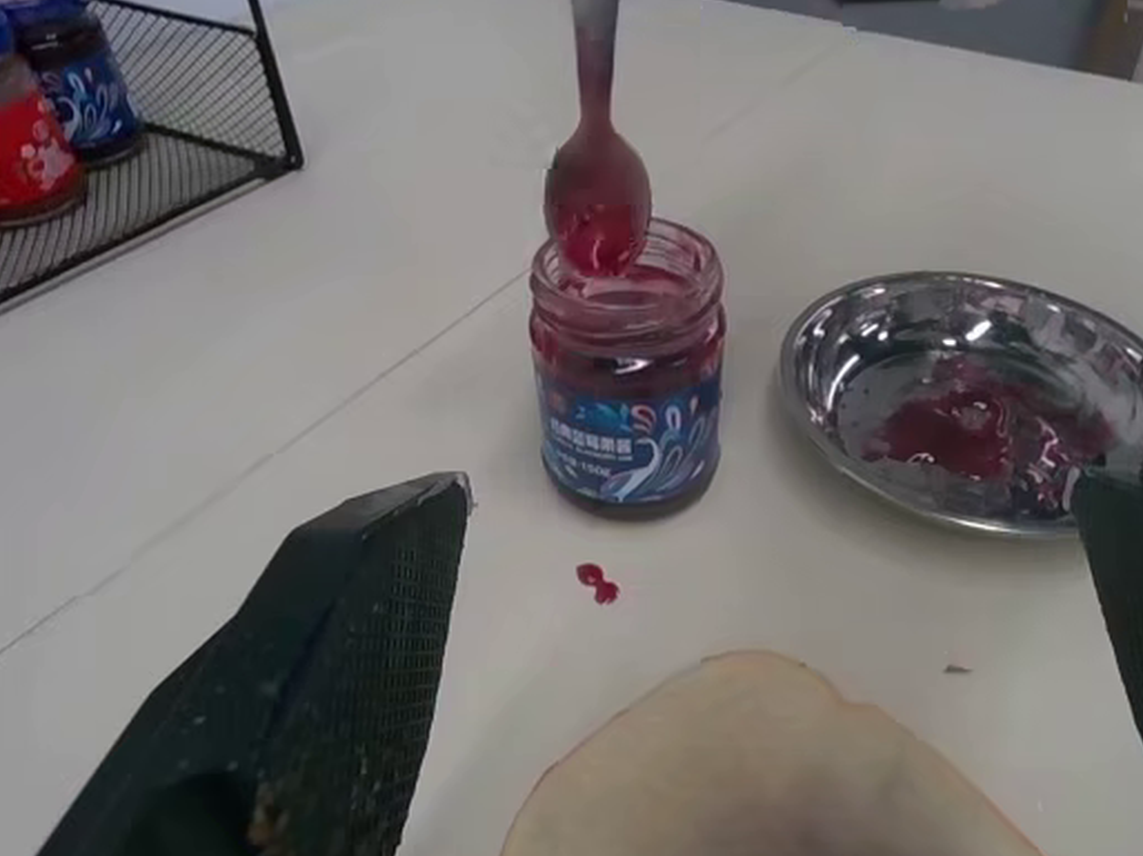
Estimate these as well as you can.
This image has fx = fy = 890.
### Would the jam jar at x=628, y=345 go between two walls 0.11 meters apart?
yes

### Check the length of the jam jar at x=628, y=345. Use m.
Around 0.07 meters long.

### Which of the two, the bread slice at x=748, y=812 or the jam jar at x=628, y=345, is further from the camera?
Probably the jam jar.

